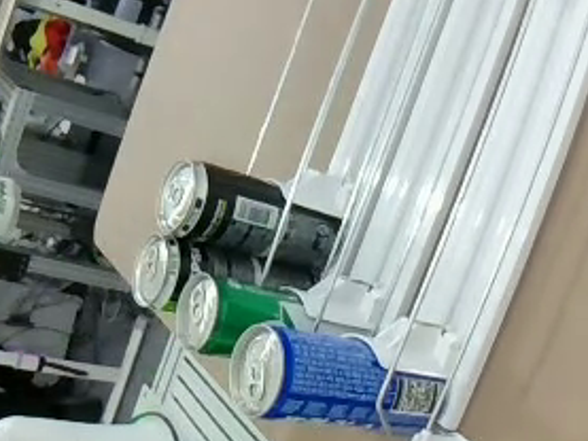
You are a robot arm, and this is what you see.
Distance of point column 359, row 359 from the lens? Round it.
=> 43 centimeters
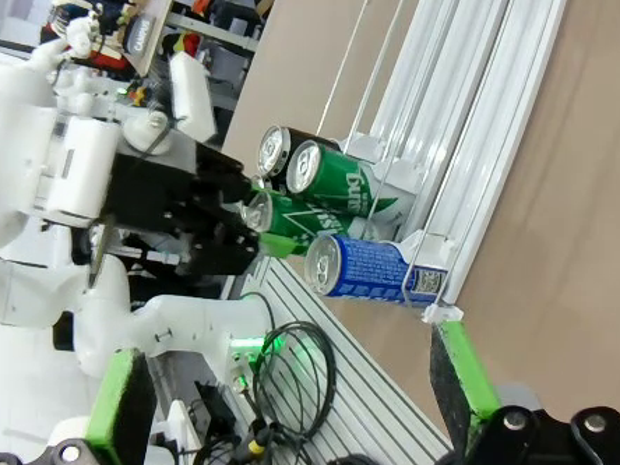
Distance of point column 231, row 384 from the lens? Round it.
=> 103 centimeters
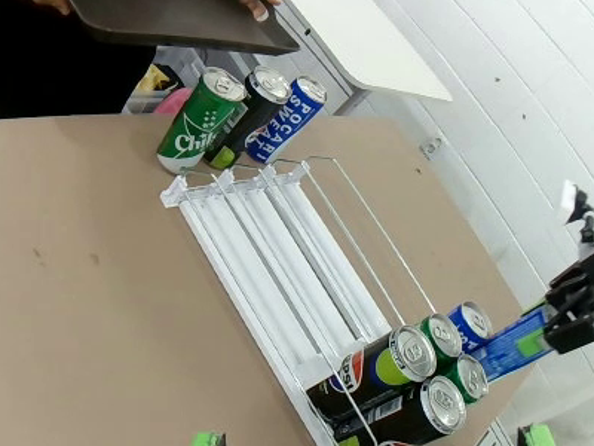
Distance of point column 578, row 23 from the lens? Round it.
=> 169 centimeters
